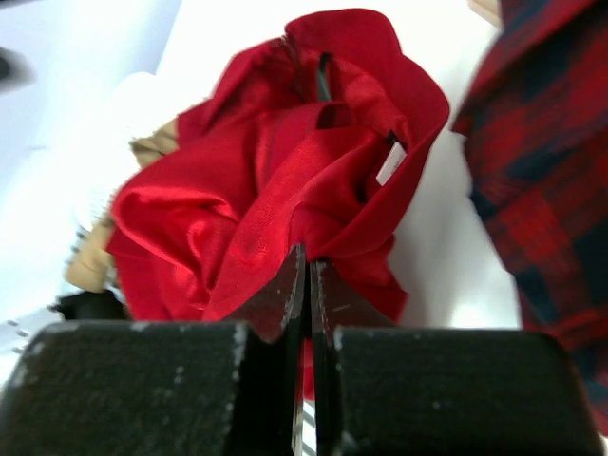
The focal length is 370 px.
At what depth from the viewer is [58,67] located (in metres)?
0.608

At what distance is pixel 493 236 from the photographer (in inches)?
13.61

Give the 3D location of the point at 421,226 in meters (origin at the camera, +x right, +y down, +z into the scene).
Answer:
(0.125, -0.027, 0.402)

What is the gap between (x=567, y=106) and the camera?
0.244 meters

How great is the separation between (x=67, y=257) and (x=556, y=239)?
78.3 cm

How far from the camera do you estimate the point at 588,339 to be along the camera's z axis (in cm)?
28.8

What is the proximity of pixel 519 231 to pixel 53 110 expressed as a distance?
0.720 m

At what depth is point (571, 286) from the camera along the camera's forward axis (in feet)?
0.930

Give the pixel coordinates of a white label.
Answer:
[389, 164]

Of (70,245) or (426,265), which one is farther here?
(70,245)

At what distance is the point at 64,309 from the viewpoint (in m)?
0.520

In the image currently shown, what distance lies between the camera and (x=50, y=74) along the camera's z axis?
0.603 metres

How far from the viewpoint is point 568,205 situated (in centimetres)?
26.2

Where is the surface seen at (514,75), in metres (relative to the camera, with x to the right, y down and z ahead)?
(0.166, -0.142, 0.289)

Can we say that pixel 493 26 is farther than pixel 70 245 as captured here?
No

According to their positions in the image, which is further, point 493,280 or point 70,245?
point 70,245

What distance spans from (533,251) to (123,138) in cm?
72.7

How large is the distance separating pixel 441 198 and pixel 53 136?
25.42 inches
